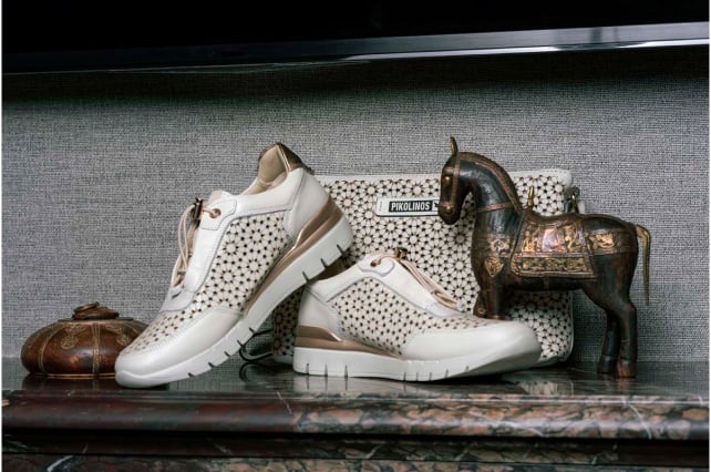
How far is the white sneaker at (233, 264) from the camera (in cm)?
173.6
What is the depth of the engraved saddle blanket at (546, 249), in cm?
172.6
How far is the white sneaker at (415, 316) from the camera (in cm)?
173.0
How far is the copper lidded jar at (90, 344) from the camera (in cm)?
177.1
